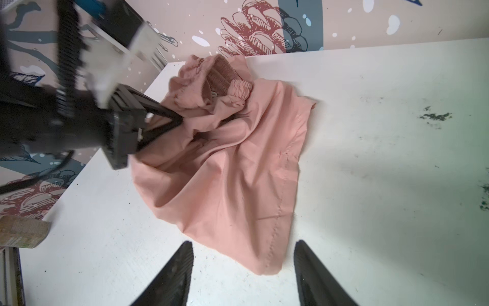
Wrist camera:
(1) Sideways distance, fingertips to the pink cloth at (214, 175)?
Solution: About 4.3 centimetres to the left, I think.
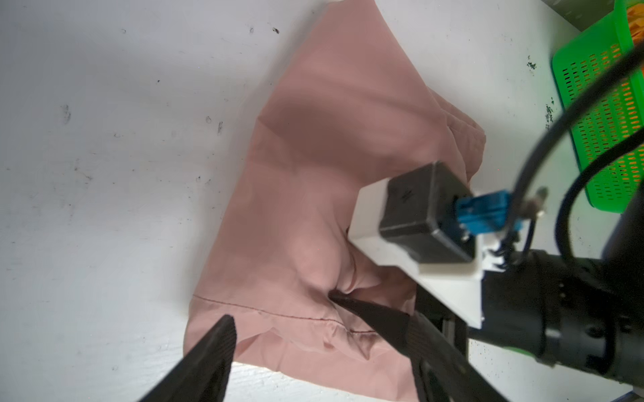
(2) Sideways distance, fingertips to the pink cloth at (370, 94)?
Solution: About 5.0 centimetres to the right, I think.
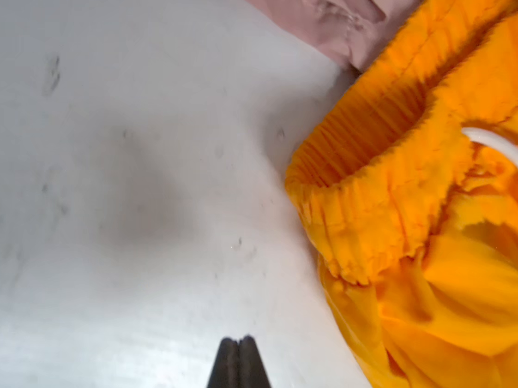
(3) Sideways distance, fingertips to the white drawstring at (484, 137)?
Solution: About 12.0 centimetres to the right, I think.
